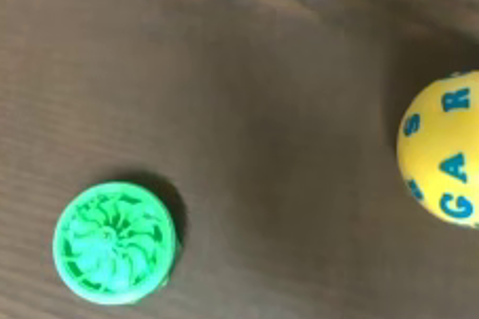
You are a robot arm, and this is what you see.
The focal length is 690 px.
I need the width of the green disc toy at (115, 241). (Unit: cm) A rough figure will do.
Approx. 5 cm.

